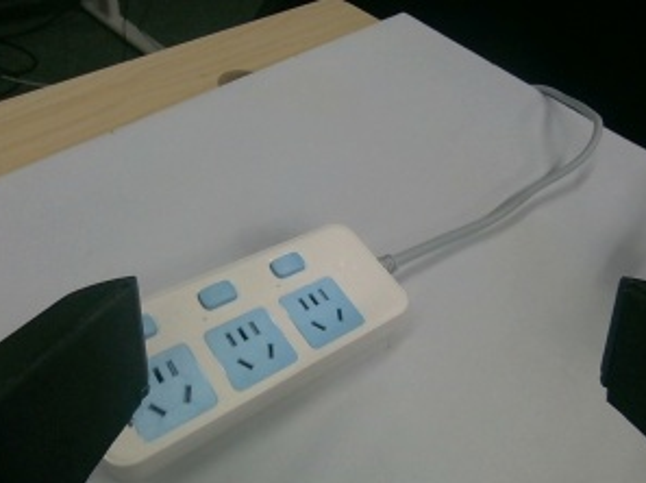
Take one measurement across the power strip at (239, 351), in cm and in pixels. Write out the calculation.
Real size ≈ 7.2 cm
Edges: (198, 279), (269, 404)
Size in the image = √((269 - 198)² + (404 - 279)²) = 144 px
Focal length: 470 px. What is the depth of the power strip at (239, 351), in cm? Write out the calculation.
Distance = focal length × real size / size in the image = 470 × 7.2 / 144 = 23.5 cm
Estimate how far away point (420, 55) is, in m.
0.499
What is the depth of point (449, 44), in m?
0.529
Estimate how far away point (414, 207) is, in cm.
35.3
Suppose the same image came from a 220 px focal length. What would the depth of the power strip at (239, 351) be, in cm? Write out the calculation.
Distance = focal length × real size / size in the image = 220 × 7.2 / 144 = 11.0 cm
